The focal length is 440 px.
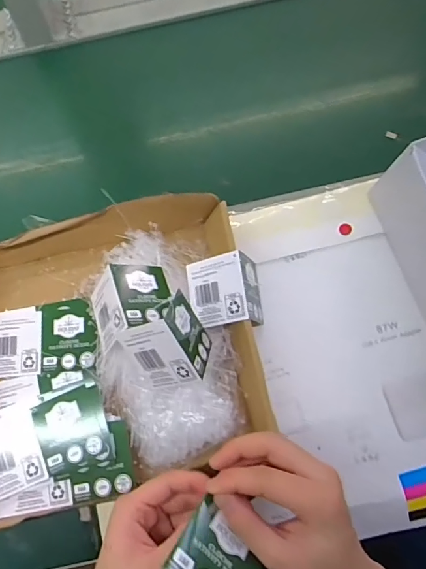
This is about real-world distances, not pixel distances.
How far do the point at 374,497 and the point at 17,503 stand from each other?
0.359 meters

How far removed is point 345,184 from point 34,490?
1.551ft

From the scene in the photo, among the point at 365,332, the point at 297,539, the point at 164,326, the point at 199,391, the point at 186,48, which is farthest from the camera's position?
the point at 186,48

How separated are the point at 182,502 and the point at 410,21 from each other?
2.218 feet

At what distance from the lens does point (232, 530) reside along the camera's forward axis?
314 millimetres

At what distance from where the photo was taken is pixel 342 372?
1.549 feet

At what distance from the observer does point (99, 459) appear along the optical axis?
0.417 metres

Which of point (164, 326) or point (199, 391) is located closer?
point (164, 326)

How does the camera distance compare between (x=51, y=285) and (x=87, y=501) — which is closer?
(x=87, y=501)

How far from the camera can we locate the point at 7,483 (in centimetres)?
41.4

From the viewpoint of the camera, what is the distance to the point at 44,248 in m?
0.494

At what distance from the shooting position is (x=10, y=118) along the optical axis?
2.616 feet

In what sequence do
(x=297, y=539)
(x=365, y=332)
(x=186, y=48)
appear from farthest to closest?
(x=186, y=48)
(x=365, y=332)
(x=297, y=539)

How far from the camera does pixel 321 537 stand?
0.296 meters

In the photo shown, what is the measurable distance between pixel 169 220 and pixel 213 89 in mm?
287

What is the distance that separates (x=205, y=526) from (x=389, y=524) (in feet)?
0.810

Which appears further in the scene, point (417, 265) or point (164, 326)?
point (417, 265)

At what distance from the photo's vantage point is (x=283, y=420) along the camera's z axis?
1.596 ft

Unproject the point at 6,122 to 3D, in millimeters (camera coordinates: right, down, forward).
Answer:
(-396, -308, 808)

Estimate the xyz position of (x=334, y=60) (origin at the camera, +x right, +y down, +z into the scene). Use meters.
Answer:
(0.166, -0.308, 0.618)

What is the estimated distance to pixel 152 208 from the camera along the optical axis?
0.483 meters

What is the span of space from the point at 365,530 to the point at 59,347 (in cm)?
38.4

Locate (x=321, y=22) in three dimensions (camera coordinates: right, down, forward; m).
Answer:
(0.149, -0.365, 0.624)
